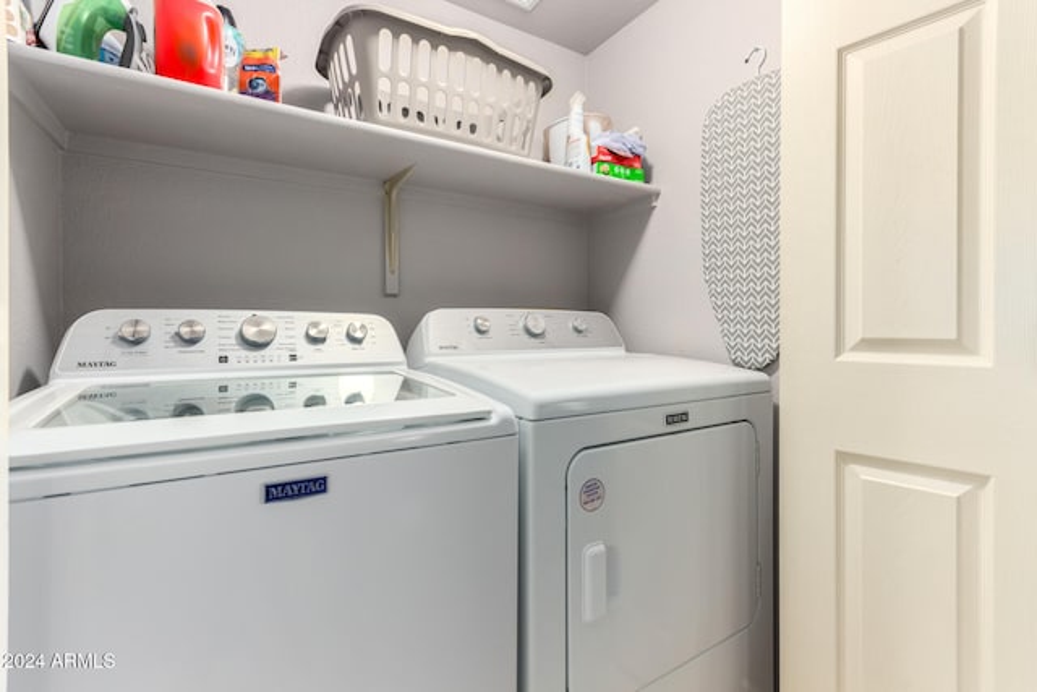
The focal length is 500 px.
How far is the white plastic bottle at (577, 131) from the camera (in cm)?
171.0
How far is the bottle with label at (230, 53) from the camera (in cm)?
122.9
